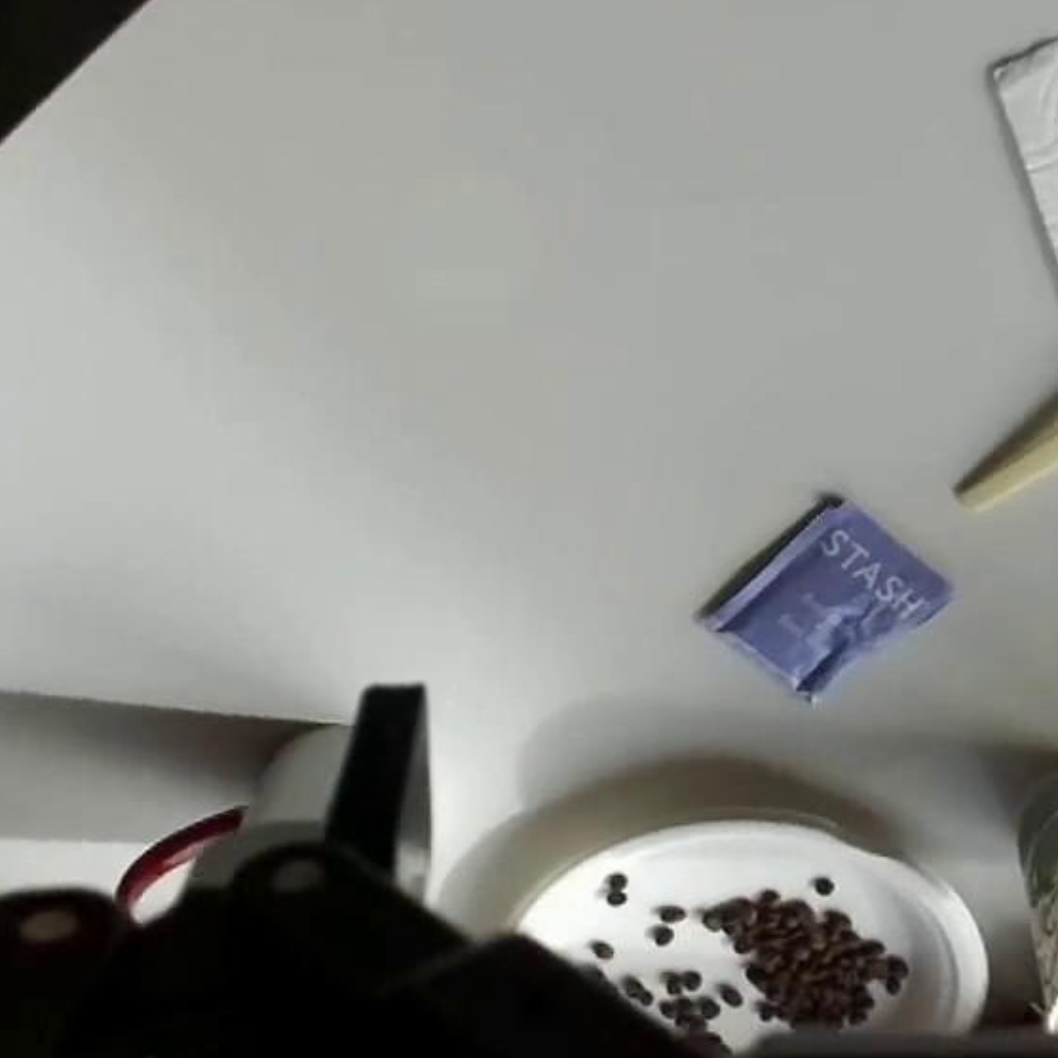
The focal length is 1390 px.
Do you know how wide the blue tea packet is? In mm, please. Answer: About 71mm.
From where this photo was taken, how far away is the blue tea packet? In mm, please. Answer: About 538mm.
